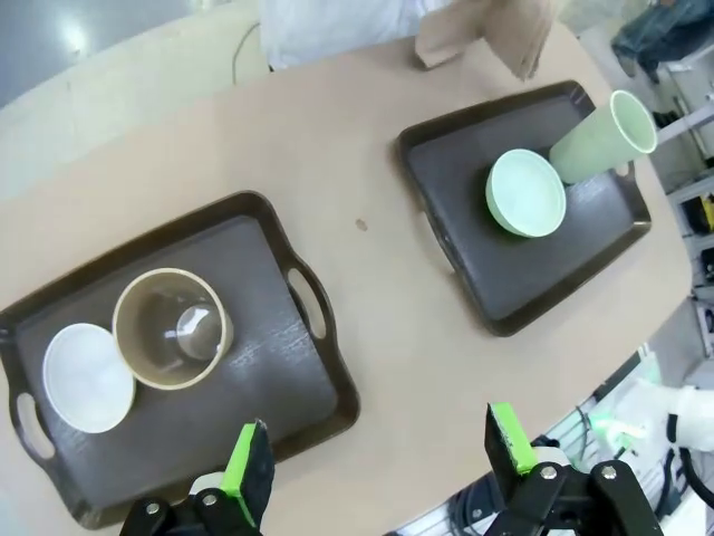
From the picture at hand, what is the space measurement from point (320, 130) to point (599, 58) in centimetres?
219.0

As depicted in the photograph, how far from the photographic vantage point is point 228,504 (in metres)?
0.089

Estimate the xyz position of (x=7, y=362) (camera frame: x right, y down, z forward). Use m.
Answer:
(-0.398, 0.099, 0.340)

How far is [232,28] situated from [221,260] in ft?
4.261

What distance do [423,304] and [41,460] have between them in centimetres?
51.2

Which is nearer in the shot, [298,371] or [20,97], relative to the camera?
[298,371]

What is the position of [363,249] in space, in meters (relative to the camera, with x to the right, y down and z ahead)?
(0.015, -0.033, 0.493)

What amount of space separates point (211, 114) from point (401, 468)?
504 mm

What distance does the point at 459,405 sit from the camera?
50.6 centimetres

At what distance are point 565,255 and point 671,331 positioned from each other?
169.2 cm

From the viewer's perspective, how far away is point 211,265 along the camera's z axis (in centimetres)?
43.3

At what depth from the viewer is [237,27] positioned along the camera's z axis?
1.303m

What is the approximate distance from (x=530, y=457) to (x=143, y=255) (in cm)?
42.7

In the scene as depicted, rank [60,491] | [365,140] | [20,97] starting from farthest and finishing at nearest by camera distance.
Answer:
[20,97]
[365,140]
[60,491]

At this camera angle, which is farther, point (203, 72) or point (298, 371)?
point (203, 72)

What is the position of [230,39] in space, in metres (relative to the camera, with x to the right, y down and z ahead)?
(-0.449, -0.881, 1.285)

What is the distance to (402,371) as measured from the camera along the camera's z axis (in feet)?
1.604

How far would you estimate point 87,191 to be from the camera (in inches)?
15.65

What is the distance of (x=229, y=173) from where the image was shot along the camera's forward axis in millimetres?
456

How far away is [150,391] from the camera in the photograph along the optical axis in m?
0.393

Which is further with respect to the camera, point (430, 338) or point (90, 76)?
point (90, 76)

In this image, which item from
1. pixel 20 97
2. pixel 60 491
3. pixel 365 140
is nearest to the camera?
pixel 60 491

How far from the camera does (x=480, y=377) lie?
20.49 inches
